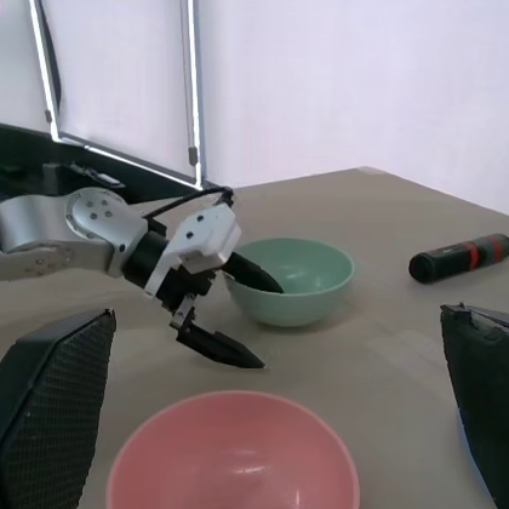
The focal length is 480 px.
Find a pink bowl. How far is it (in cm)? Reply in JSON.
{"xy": [234, 476], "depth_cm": 30.8}
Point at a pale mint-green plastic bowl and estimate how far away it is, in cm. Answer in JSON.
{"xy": [315, 272], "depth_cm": 52.7}
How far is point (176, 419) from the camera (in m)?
0.300
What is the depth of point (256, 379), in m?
0.387
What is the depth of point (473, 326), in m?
0.088
